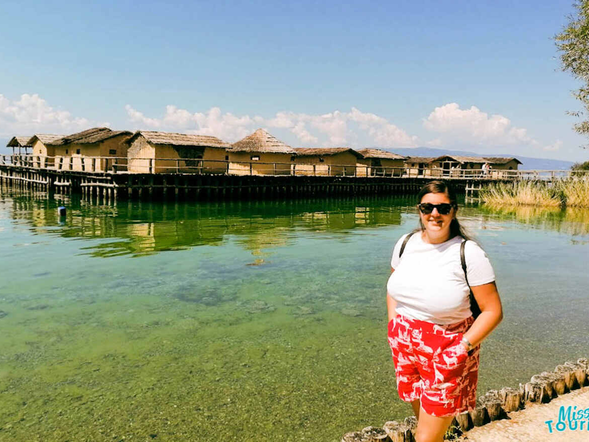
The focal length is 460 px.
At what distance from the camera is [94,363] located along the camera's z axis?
20.1 ft

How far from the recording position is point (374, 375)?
19.2ft

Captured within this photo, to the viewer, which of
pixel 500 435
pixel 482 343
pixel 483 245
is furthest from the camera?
pixel 483 245

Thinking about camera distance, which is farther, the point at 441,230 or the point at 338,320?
the point at 338,320

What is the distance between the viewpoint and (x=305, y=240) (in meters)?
17.0

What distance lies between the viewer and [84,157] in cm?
3284

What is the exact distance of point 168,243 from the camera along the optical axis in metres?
15.8

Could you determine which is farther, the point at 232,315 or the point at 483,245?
the point at 483,245

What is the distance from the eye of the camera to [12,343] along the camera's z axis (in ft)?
22.1

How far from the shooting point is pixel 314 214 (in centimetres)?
2724

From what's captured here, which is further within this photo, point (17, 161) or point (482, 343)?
point (17, 161)

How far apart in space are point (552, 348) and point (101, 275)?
938 centimetres

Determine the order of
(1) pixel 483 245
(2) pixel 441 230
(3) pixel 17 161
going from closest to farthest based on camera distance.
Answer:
(2) pixel 441 230
(1) pixel 483 245
(3) pixel 17 161

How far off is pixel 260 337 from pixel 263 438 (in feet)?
8.59

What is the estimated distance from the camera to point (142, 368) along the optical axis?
5990mm

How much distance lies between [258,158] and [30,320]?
34.3m

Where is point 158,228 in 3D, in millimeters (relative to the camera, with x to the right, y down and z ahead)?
(-5805, 332, 19462)

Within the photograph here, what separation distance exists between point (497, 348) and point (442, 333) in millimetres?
4618

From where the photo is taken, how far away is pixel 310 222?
2328 centimetres

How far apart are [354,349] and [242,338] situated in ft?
5.66

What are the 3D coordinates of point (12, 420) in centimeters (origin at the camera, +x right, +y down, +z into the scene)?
(-300, 212, 481)

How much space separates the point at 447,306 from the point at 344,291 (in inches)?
283

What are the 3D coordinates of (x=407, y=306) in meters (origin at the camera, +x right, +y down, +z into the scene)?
(0.72, 0.55, 2.94)
